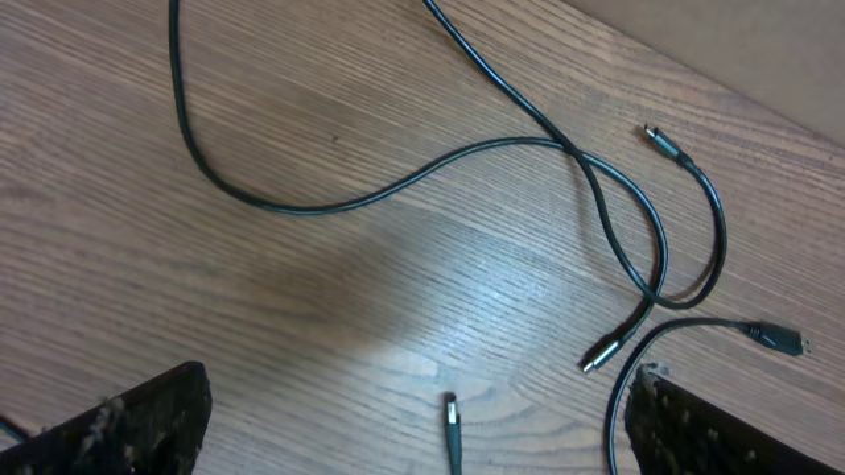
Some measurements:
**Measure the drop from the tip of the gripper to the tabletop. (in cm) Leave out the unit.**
17.3

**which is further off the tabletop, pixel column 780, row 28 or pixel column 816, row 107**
pixel column 780, row 28

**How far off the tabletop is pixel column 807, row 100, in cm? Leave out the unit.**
1.9

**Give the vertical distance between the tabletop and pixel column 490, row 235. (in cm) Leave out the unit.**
0.0

